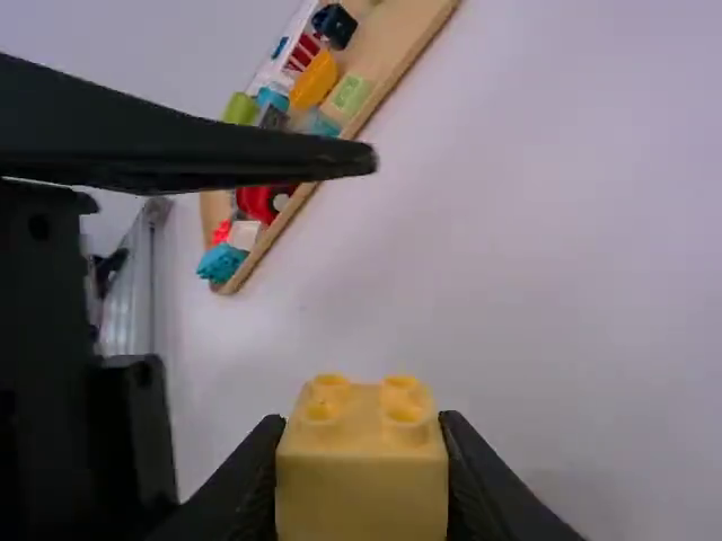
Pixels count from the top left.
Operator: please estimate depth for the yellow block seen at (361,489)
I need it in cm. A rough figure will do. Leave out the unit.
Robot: 8
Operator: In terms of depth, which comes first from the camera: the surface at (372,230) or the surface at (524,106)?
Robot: surface at (524,106)
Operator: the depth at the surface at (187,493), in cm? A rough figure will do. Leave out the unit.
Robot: 39
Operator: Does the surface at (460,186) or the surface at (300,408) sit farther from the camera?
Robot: surface at (460,186)
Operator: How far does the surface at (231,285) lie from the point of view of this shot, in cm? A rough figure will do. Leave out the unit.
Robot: 45
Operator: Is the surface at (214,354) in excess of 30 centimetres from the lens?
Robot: yes
